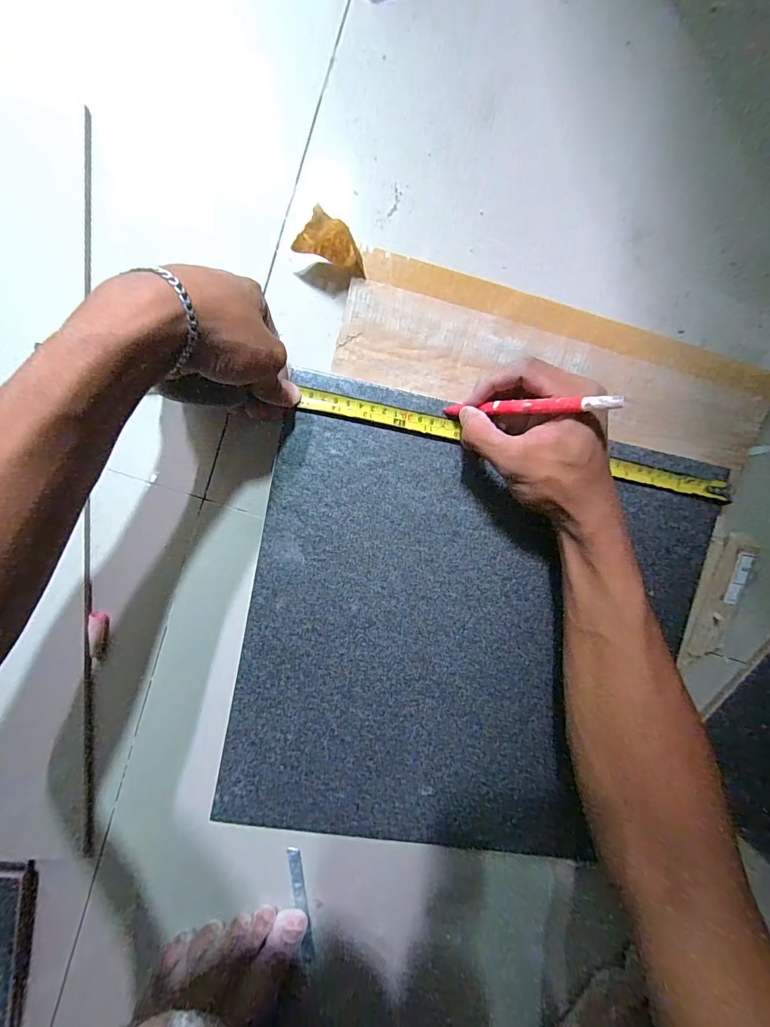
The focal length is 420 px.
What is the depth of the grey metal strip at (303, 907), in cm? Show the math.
Opposite edges: (293, 847), (310, 965)
Real size ≈ 11.4 cm
Apparent size = √((310 − 293)² + (965 − 847)²) = 119 px
Depth = focal length × real size / apparent size = 420 × 11.4 / 119 = 40.2 cm
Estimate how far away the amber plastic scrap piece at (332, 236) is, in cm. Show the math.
Opposite edges: (291, 244), (365, 274)
Real size ≈ 5.9 cm
Apparent size = √((365 − 291)² + (274 − 244)²) = 80 px
Depth = focal length × real size / apparent size = 420 × 5.9 / 80 = 31.0 cm
